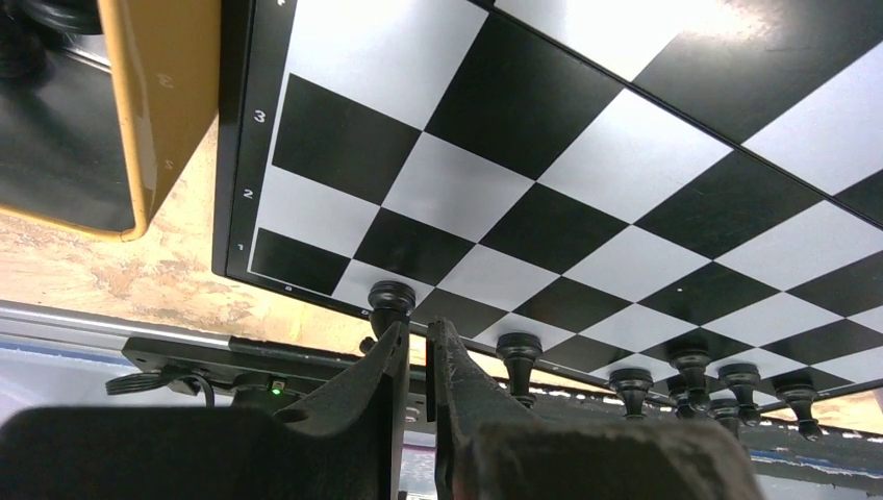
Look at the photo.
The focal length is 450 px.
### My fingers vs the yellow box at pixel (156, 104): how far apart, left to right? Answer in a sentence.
The off-center distance of the yellow box at pixel (156, 104) from the gripper centerline is 40 millimeters left.

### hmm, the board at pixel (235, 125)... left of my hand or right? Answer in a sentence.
The board at pixel (235, 125) lies to the gripper's left.

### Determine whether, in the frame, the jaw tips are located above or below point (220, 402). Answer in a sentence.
In the frame, the jaw tips are above point (220, 402).

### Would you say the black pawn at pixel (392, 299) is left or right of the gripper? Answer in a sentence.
To center on the black pawn at pixel (392, 299), the arm must translate left.

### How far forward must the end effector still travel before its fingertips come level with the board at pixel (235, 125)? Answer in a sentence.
The along-axis distance from the fingertips to the board at pixel (235, 125) works out to 16 millimeters.

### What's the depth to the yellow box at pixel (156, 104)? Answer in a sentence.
The z-distance from the camera to the yellow box at pixel (156, 104) is 73 millimeters.

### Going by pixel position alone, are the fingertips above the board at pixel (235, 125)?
No.

